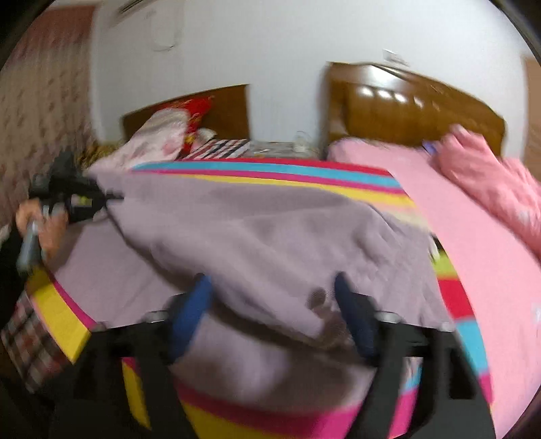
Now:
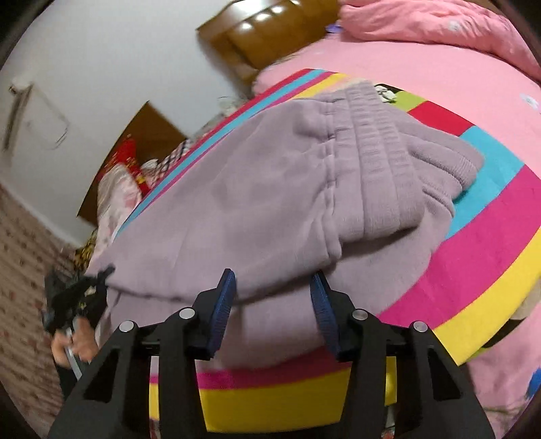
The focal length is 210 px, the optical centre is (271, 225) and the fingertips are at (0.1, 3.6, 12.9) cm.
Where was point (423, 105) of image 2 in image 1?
[452, 281]
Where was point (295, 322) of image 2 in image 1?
[257, 373]
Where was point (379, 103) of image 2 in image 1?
[425, 257]
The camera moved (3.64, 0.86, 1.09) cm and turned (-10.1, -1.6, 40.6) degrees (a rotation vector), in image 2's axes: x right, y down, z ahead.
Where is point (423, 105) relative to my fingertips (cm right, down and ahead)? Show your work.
Match in image 1: (452, 281)
Lens distortion: too large to triangulate
Depth ≈ 16.5 cm
Right of the camera ≈ 17.7 cm
Down from the camera ≈ -14.0 cm
Offset = (right, down, depth) - fingertips = (17.7, -14.0, 16.5) - (0.1, 3.6, 12.9) = (17.6, -17.6, 3.6) cm
Between the fingers? no
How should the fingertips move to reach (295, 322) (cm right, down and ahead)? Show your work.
Match in image 1: (257, 373)
Lens distortion: too large to triangulate
Depth ≈ 11.4 cm
Right of the camera ≈ 1.4 cm
Down from the camera ≈ 5.8 cm
Offset = (right, down, depth) - fingertips = (1.4, 5.8, 11.4) - (0.1, 3.6, 12.9) = (1.3, 2.2, -1.5) cm
Between the fingers? maybe
